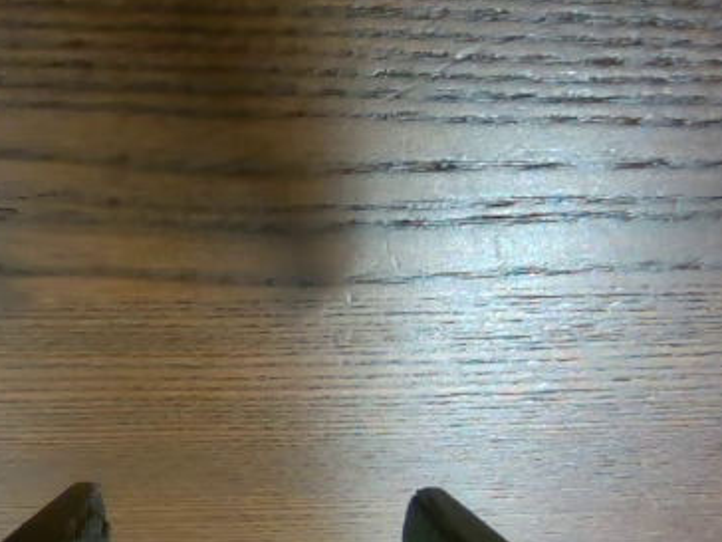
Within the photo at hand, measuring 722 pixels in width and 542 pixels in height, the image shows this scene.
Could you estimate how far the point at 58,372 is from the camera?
10.8cm

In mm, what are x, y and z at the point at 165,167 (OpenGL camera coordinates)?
(-27, 14, -86)

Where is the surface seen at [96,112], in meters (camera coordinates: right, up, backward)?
(-0.034, 0.021, -0.079)

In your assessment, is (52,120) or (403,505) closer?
(52,120)

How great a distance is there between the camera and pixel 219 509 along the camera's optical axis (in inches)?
5.61

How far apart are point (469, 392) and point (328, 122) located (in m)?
0.064

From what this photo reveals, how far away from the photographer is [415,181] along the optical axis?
9.4cm

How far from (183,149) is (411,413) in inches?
2.79

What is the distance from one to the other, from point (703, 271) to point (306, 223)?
0.066m

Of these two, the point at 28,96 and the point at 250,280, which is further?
the point at 250,280

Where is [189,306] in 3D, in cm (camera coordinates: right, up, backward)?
(-2.8, -0.6, -10.3)

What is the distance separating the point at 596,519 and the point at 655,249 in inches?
3.34

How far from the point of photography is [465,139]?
3.59 inches

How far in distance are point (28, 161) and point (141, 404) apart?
0.175ft

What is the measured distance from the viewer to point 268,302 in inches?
4.13

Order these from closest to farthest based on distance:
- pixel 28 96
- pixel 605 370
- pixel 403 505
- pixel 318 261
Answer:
pixel 28 96 → pixel 318 261 → pixel 605 370 → pixel 403 505

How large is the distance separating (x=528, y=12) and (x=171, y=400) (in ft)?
0.281

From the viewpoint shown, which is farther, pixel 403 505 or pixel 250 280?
pixel 403 505

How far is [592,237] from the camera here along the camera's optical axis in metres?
0.106

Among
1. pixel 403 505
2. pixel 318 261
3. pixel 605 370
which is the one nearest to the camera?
pixel 318 261

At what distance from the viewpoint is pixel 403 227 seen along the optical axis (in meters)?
0.099

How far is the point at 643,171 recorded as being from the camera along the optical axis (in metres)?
0.099

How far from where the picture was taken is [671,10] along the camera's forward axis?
85 mm
